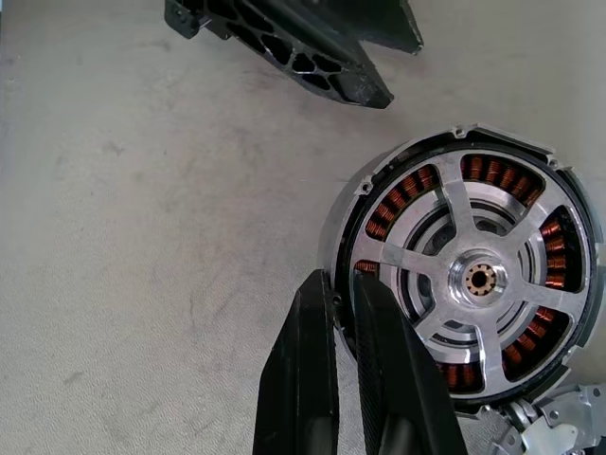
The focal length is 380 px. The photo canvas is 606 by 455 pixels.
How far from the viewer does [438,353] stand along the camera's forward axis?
9.9 cm

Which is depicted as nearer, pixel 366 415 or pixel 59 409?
pixel 366 415

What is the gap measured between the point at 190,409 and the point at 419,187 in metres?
0.110

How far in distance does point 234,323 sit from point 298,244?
0.040m

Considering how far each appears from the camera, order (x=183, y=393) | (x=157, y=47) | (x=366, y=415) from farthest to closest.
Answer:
1. (x=157, y=47)
2. (x=183, y=393)
3. (x=366, y=415)

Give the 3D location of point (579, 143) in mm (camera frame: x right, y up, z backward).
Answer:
(121, 36, -157)

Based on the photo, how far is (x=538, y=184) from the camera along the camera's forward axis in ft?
0.333

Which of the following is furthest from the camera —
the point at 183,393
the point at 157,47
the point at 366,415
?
the point at 157,47

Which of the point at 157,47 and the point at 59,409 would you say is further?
the point at 157,47

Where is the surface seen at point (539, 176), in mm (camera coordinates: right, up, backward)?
(65, 14, -100)

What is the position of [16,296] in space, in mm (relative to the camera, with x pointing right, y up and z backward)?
(-113, -28, -147)

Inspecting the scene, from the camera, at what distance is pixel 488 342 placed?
0.320 feet

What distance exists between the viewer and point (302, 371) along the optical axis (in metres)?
0.066

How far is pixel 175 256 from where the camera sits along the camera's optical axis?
150 millimetres

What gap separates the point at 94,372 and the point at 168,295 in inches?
1.53

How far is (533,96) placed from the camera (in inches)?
6.50

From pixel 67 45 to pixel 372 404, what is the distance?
210 mm

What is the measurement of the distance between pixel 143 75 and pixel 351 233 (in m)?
0.136

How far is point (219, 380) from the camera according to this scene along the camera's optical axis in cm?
13.6

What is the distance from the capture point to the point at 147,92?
17.2cm

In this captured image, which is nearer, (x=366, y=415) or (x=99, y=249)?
(x=366, y=415)

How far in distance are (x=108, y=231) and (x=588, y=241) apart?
0.168 meters

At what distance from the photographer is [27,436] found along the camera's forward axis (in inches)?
5.26
